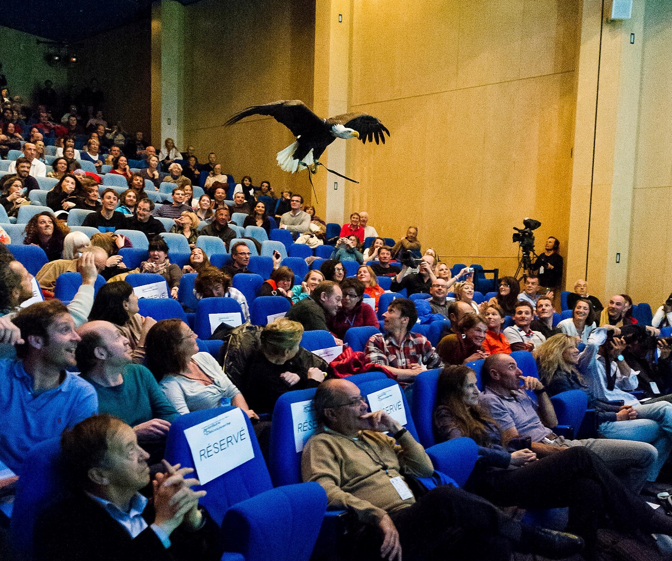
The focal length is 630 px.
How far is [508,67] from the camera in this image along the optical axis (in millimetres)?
7351

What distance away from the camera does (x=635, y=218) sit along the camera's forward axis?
6679 mm

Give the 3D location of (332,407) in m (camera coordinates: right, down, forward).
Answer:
(-0.01, 0.40, 1.96)

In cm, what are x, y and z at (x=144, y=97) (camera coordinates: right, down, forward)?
(-358, -341, 1170)

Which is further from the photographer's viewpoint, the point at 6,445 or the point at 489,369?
the point at 489,369

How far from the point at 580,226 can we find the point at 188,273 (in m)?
4.37

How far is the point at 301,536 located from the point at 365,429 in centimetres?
55

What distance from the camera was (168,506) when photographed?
136 centimetres

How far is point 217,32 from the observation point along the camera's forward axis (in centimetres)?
1040

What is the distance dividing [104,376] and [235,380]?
721 mm

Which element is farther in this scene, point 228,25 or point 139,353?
point 228,25

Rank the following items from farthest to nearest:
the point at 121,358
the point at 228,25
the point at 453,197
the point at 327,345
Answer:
the point at 228,25, the point at 453,197, the point at 327,345, the point at 121,358

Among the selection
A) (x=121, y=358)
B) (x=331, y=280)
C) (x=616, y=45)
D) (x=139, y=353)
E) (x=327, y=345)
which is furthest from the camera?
(x=616, y=45)

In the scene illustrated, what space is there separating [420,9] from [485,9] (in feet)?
3.16

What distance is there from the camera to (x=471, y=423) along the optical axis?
2.42 meters

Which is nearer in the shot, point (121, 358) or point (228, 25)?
point (121, 358)

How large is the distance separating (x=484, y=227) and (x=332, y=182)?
2.24 m

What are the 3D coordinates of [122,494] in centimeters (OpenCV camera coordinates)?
(-46, 46, 133)

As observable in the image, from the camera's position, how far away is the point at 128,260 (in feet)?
13.6

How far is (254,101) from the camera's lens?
9900mm

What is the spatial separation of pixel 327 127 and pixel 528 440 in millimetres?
3491

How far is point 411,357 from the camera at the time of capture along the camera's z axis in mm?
3065

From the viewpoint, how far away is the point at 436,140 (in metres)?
7.98
